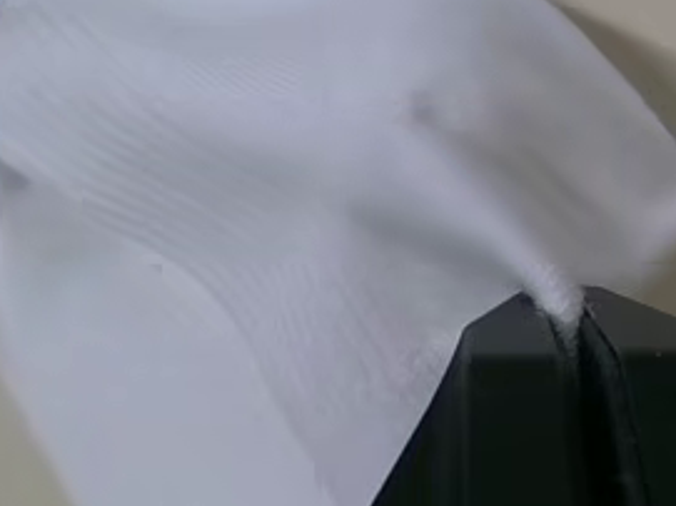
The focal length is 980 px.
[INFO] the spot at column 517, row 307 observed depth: 0.09m
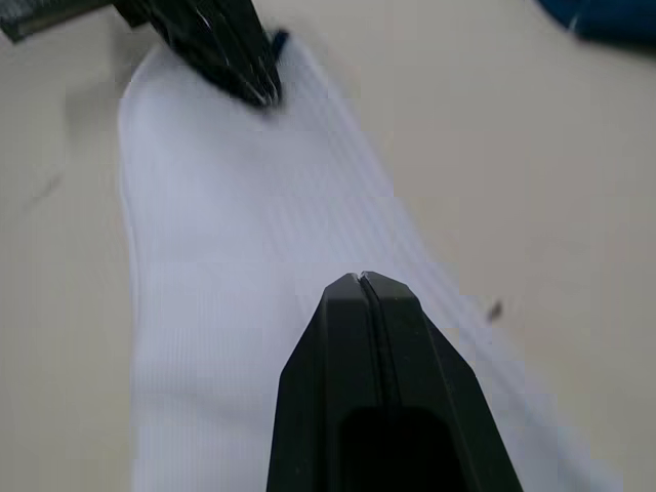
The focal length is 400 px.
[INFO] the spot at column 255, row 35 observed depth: 0.14m
